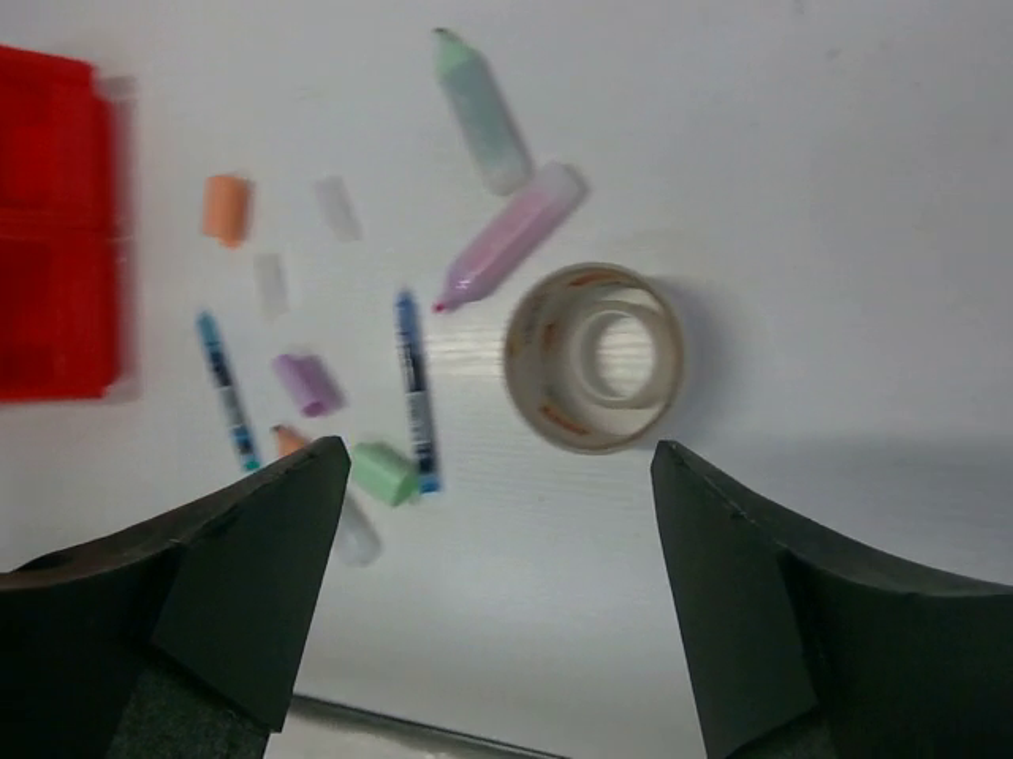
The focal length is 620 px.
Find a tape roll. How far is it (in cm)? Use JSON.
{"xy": [594, 356], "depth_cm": 31.7}
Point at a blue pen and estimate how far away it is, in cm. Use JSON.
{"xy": [412, 386], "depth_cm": 35.7}
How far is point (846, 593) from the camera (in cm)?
6.1
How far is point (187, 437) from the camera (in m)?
0.437
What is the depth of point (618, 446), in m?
0.281
